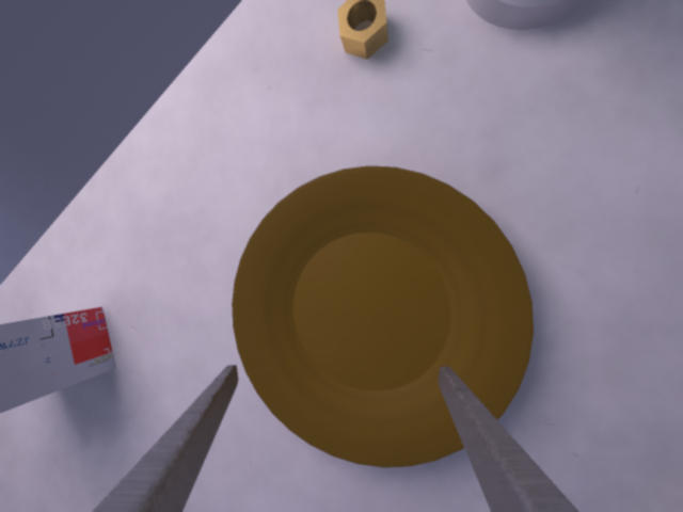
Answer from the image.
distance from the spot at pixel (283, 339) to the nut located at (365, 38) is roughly 22.1 centimetres
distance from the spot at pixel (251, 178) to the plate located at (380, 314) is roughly 14.9 centimetres
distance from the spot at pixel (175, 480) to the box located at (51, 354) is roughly 24.7 centimetres
